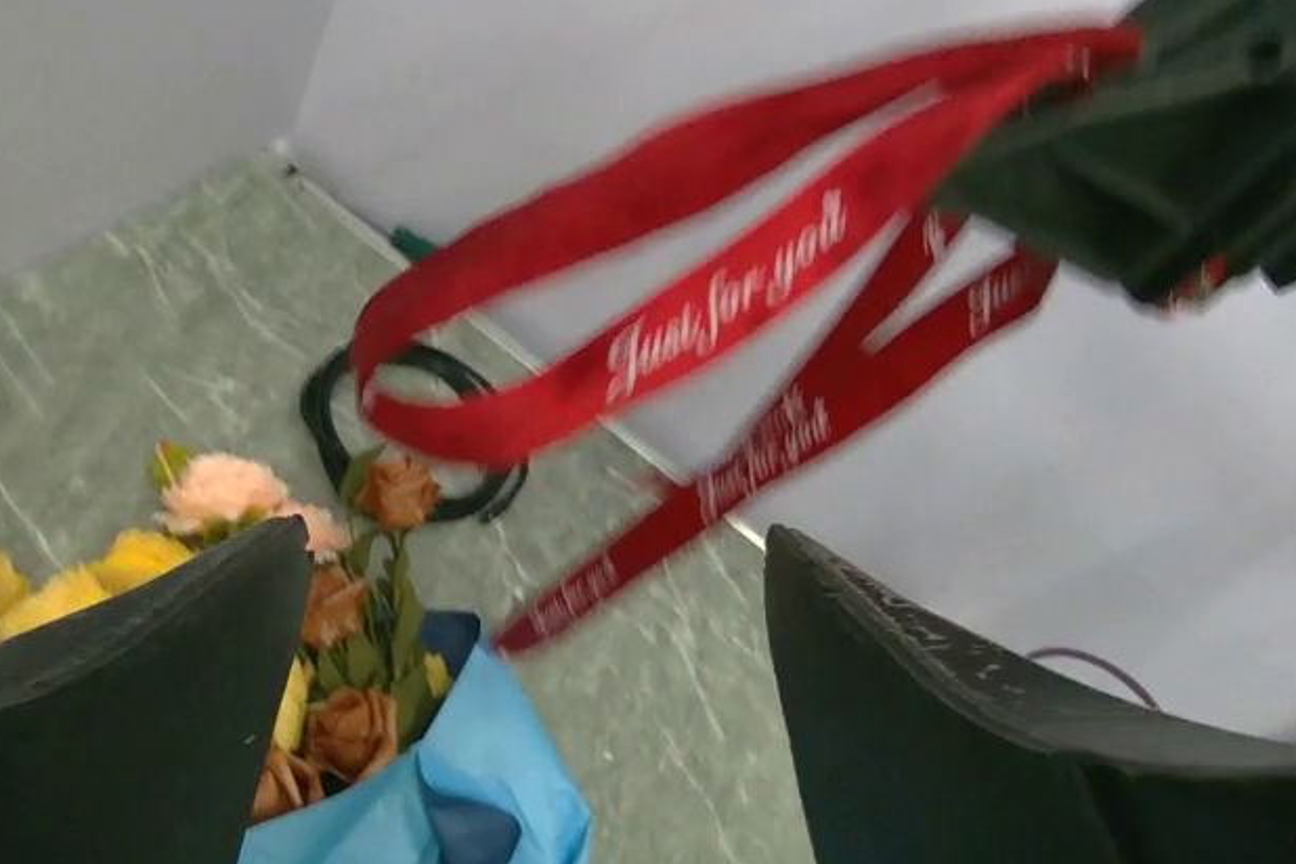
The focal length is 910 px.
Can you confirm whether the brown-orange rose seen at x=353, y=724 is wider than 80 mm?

Nope.

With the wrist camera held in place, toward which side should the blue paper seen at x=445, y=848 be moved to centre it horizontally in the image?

right

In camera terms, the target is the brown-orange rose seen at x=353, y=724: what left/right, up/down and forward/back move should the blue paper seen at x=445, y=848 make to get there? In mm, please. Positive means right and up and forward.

-42, +70, -21

